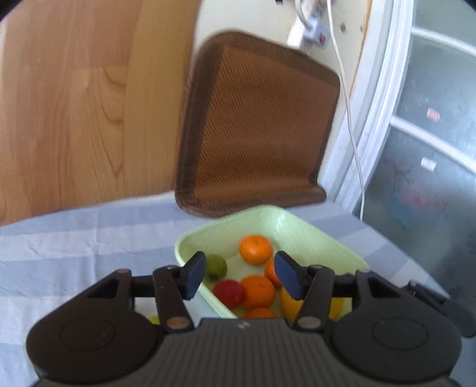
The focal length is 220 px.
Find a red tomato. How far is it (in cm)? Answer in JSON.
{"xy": [229, 293], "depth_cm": 18.2}
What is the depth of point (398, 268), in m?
0.32
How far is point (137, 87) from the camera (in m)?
0.26
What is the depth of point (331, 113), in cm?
48.4
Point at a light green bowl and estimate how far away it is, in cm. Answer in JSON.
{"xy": [312, 229], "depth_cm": 27.5}
